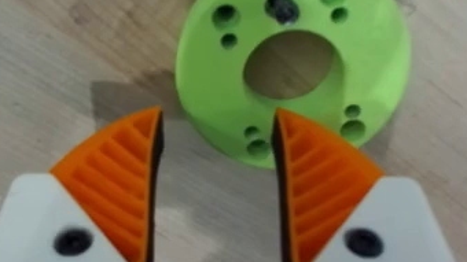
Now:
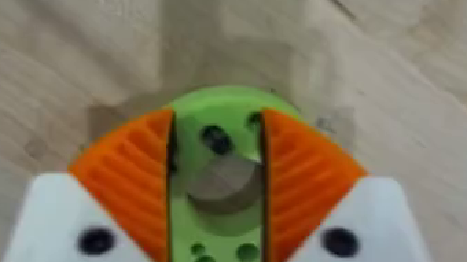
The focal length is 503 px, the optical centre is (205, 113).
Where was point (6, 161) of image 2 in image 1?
[48, 25]
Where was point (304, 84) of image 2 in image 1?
out of view
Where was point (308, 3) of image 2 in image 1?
out of view
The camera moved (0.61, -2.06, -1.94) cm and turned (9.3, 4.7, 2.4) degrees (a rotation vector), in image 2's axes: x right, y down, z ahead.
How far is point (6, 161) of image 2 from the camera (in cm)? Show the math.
Same point in image 1: (48, 25)
Lens distortion: small
With the camera's turn undone = (48, 25) rotated by (-9.3, -4.7, -2.4) degrees = (2, 114)
Disparity in y = 114 - 161 = -47 px
Pixels from centre = 114 - 113 = 1 px
Depth = (focal length × move down - pixels from centre × move ahead) / disparity = (503 × (-2.06) - 1 × (-1.94)) / (-47) = (-1036.18 - (-1.94)) / (-47) = -1034.24 / (-47) = 22.0 cm
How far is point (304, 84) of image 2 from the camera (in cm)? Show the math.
Same point in image 1: out of view, so can't triangulate
Depth by eye ≈ 22.1 cm
